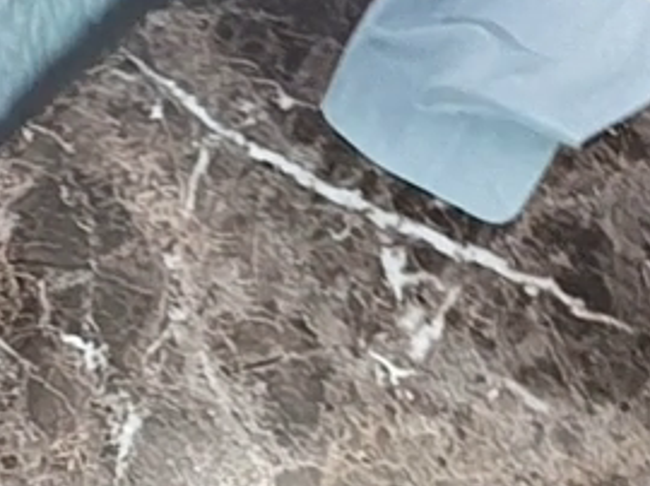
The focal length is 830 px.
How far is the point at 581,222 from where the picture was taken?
0.266 metres

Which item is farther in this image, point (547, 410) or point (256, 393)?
point (256, 393)

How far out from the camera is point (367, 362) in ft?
0.928

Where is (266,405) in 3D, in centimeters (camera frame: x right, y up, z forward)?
(-2.0, -5.9, 29.4)

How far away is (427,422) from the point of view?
265mm

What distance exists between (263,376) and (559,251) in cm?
11.4

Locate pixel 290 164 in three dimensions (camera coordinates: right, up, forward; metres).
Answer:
(-0.014, 0.032, 0.332)

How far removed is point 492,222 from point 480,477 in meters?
0.086

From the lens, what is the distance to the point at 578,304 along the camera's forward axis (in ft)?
0.842

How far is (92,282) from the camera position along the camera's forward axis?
355mm

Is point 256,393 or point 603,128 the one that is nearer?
point 603,128

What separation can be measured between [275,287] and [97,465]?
4.03 inches

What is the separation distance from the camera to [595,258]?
0.852 feet

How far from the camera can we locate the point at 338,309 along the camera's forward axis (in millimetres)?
297

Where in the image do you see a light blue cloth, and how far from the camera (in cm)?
(509, 58), 28.8 cm

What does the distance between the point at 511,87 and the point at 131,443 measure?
0.642ft

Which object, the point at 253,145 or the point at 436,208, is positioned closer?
the point at 436,208

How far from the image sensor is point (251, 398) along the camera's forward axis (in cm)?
29.8
